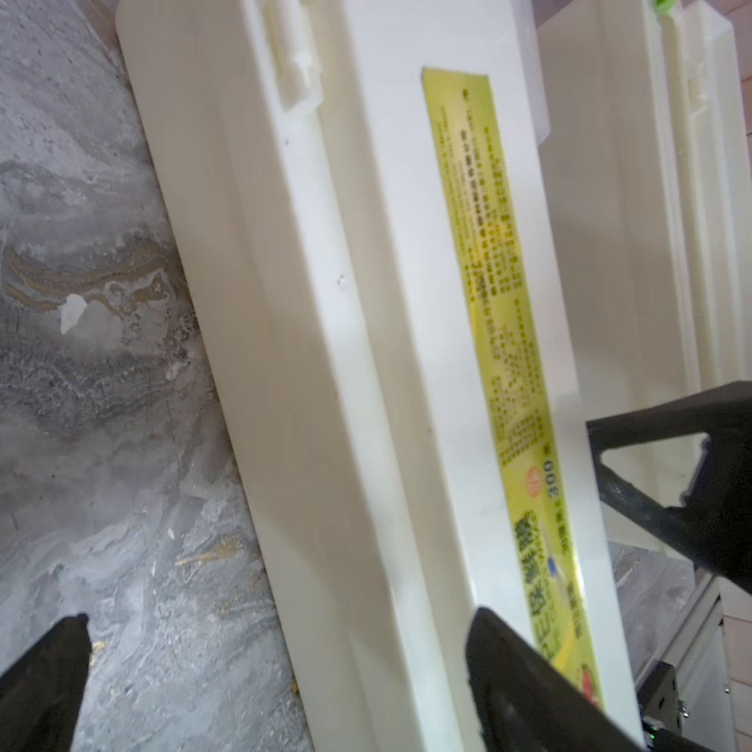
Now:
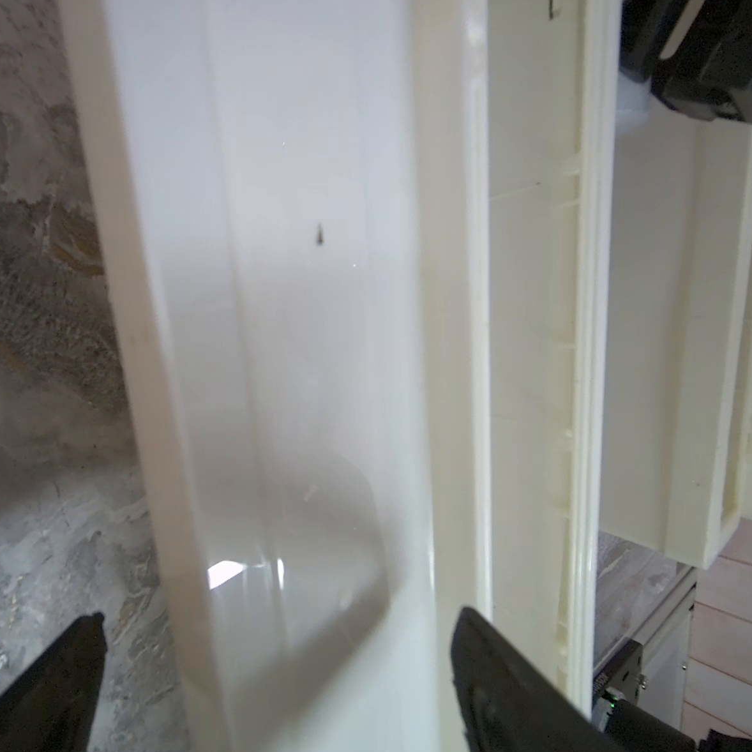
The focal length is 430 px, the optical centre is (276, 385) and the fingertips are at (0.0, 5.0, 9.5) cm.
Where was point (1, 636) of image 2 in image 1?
out of view
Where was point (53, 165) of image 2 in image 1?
[3, 212]
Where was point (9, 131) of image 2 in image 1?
out of view
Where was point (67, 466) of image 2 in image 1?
[25, 498]
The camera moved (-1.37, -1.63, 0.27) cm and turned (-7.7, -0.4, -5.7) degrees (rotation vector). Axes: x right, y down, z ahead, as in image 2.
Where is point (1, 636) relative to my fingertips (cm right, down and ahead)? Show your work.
Match in image 1: out of view, so can't triangulate
Depth ~ 12.5 cm
Right of the camera ~ -8.0 cm
Down from the camera ~ 6.8 cm
Offset = (right, down, depth) - fingertips = (-8.0, 6.8, 12.5) - (0.0, 5.0, 9.5) = (-8.0, 1.8, 3.0) cm
Would the fingertips close on that exact spot? no
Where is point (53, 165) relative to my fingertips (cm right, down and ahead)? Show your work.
Match in image 1: (3, 212)
Lens distortion: small
Corrected for the turn = (3, 212) rotated by (7.7, 0.4, 5.7) degrees = (11, 113)
Parallax in y = 113 - 165 = -52 px
Pixels from centre = 113 - 385 = -272 px
Depth = (focal length * move down - pixels from centre * move ahead) / parallax = (430 * (-1.63) - (-272) * 0.27) / (-52) = (-700.9 - (-73.44)) / (-52) = -627.46 / (-52) = 12.1 cm
Right of the camera ~ -6.3 cm
Down from the camera ~ -5.8 cm
Offset = (right, down, depth) - fingertips = (-6.3, -5.8, 12.1) - (0.0, 5.0, 9.5) = (-6.3, -10.8, 2.6) cm
Would the fingertips close on that exact spot? no
